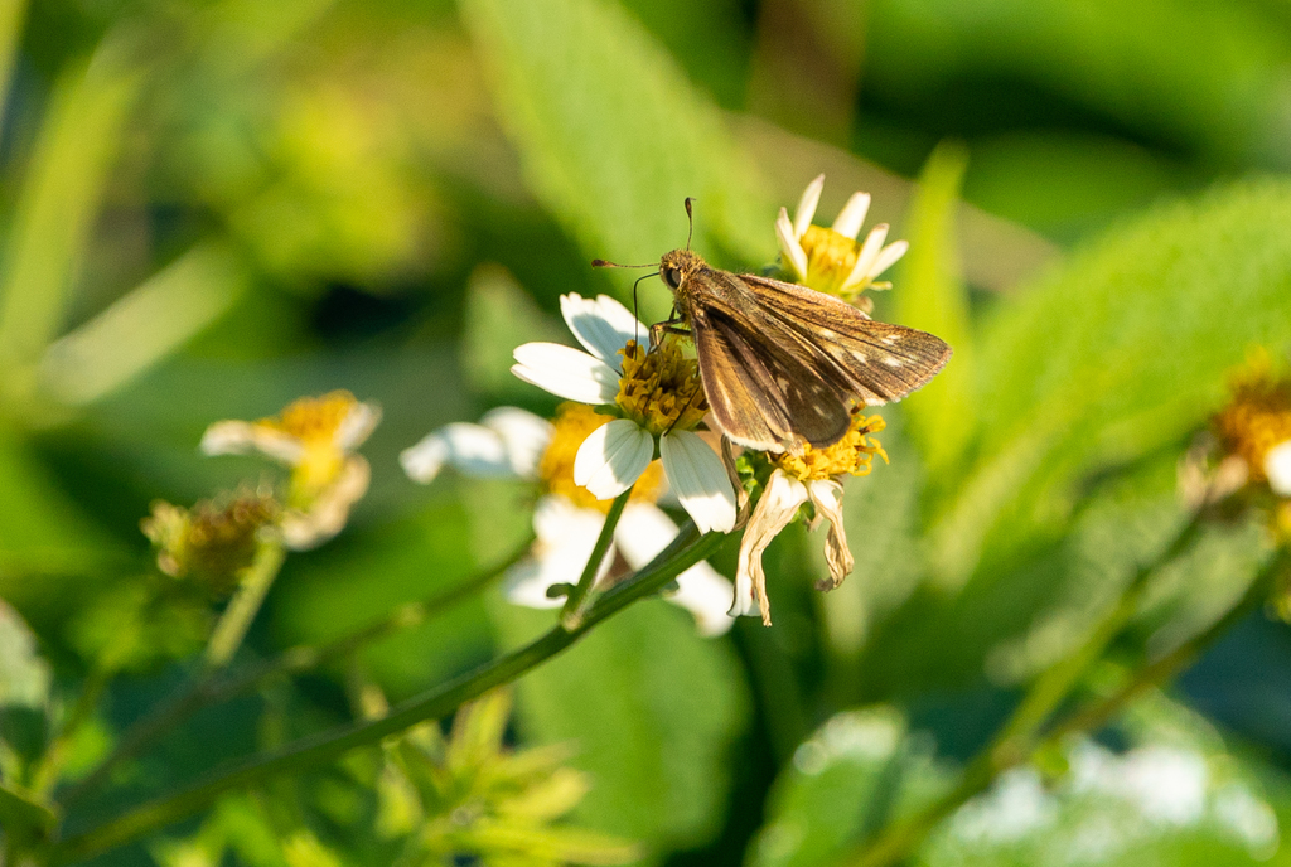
Along the viewing direction, how far away is the spot at (1256, 664)? Tell me briefly.
=> 16.7 centimeters or so.
Along the viewing direction, how far away is the spot at (219, 517)? Tell me briefly.
=> 10.8 centimeters or so.
Along the viewing direction, how far away is the wilted flower @ (566, 504)? Tell me briefly.
=> 11.7 centimeters or so.
Along the viewing direction, how far away is the spot at (932, 739)? Tell me briefly.
=> 13.6 centimeters or so.
